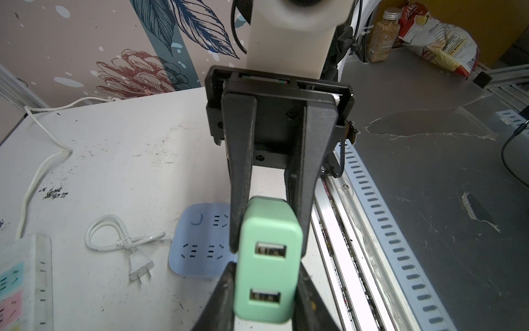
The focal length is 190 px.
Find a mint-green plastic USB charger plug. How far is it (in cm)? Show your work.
Location: (270, 242)
Edges: (238, 256), (299, 263)
Apparent size = sqrt((299 - 238)**2 + (263 - 256)**2) = 61 px
Physical size ~ 2.5 cm
Depth = focal length * physical size / apparent size = 190 * 2.5 / 61 = 7.8 cm
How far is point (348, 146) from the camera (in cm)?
39.0
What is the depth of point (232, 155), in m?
0.10
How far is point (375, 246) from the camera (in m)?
0.28
